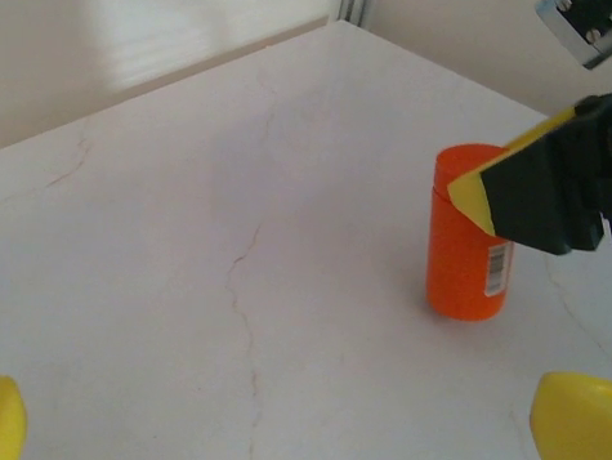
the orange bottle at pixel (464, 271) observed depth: 33 cm
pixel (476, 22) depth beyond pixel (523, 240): 41 cm
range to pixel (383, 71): 65 cm
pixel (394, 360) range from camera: 35 cm
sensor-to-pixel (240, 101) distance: 54 cm
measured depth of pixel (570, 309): 41 cm
